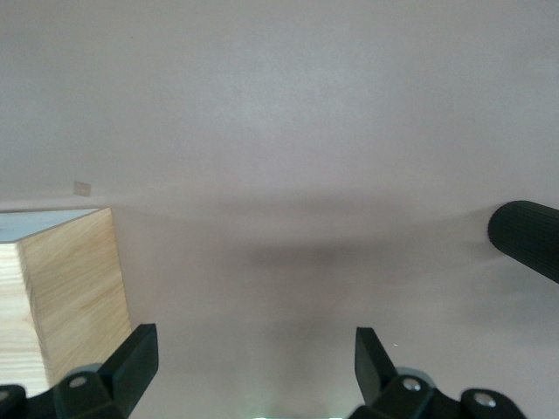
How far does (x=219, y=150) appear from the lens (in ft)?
1.807

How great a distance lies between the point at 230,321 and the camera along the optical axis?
618mm

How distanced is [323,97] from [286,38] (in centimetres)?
10.4

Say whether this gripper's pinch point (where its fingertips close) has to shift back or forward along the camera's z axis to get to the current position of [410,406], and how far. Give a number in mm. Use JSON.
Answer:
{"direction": "back", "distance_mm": 69}

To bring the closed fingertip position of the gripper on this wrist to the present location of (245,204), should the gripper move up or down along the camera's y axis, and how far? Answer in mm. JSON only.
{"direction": "up", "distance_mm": 70}

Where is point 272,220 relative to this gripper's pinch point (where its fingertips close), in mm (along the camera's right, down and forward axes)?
(-4, -44, 410)

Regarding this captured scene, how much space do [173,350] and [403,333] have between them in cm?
43.0

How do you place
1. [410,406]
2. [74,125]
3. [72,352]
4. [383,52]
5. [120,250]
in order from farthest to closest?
[120,250]
[74,125]
[383,52]
[72,352]
[410,406]

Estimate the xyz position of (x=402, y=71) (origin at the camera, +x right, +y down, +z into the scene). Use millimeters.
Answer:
(185, -215, 517)

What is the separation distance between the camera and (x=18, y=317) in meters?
0.393

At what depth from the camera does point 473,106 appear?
52.5 centimetres

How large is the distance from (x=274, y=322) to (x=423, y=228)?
0.310 meters

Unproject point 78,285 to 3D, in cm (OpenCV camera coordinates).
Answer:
(-29.2, 10.8, 48.0)

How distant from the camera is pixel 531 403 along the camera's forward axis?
63.8cm

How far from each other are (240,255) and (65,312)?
10.50 inches

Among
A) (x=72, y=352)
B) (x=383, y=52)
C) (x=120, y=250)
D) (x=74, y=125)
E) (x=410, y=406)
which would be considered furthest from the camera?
(x=120, y=250)

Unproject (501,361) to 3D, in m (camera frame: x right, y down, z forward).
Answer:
(0.408, 0.280, 0.620)

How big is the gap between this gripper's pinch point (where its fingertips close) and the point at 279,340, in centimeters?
49.4

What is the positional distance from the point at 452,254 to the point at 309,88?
368mm

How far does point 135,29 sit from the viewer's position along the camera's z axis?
514mm

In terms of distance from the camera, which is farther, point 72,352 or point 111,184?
point 111,184

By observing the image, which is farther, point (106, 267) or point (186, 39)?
point (106, 267)

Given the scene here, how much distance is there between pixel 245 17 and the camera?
0.506m

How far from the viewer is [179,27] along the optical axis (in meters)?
0.511

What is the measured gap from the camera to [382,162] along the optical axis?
0.548m

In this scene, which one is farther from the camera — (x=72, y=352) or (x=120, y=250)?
(x=120, y=250)
